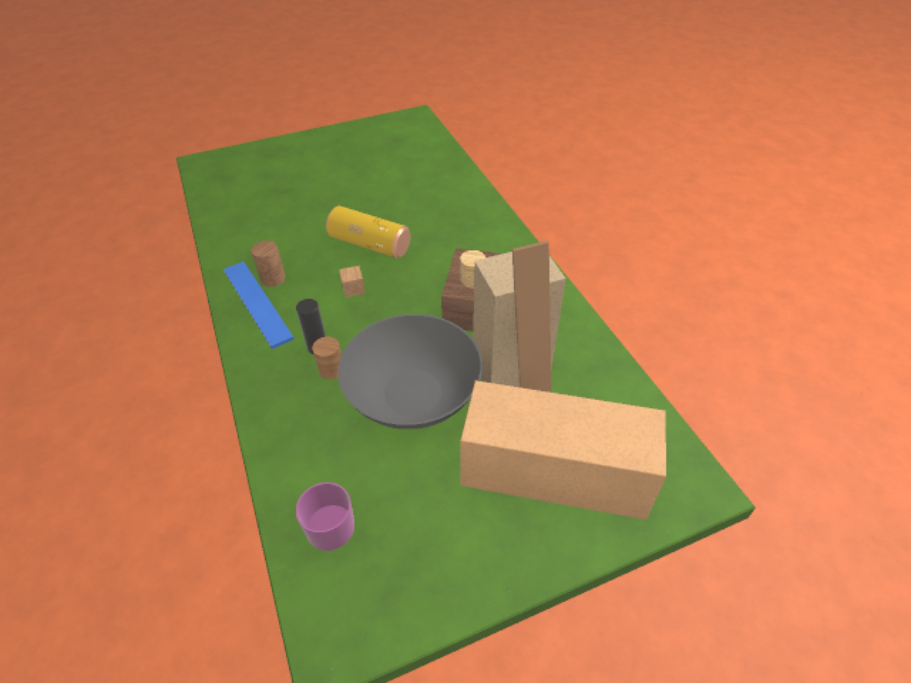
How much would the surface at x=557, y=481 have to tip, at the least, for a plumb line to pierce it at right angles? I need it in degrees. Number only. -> 90
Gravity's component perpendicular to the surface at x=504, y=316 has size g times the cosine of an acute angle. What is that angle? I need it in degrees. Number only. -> 90
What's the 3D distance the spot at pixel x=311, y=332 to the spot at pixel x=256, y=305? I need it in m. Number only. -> 0.146
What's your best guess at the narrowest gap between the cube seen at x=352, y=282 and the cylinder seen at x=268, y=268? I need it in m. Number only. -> 0.093
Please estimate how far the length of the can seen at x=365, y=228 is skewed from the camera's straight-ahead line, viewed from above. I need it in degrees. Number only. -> 63
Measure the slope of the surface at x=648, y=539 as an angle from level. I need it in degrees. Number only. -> 0
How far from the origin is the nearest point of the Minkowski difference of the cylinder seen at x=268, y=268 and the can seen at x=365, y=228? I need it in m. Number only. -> 0.097
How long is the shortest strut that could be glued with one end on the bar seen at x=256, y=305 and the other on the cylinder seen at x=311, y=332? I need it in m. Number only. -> 0.025
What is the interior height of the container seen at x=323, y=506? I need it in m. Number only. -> 0.046
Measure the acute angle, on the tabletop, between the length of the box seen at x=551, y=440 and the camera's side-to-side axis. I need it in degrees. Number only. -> 12
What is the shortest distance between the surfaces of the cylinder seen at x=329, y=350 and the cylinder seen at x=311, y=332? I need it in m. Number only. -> 0.016
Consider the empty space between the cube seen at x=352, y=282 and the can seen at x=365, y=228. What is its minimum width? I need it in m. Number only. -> 0.055
